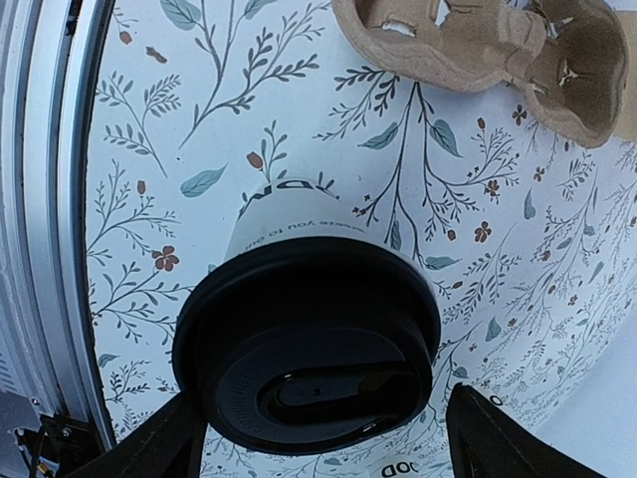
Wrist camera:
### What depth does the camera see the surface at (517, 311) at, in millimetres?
It's about 295 millimetres away.

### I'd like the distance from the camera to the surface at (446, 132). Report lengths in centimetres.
20.0 centimetres.

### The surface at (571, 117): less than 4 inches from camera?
no

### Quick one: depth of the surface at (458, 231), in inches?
The camera is 9.3 inches from the surface at (458, 231).

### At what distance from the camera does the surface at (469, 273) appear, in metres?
0.257 metres.

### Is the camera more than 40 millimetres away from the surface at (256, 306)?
yes

